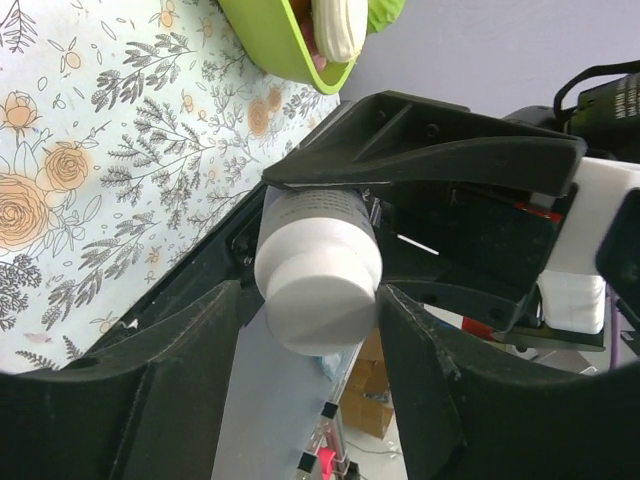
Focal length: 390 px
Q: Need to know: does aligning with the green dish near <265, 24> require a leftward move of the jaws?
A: Yep
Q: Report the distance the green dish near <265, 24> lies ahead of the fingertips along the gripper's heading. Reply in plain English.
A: About 261 mm, forward only.
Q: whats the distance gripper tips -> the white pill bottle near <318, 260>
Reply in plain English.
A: About 24 mm.
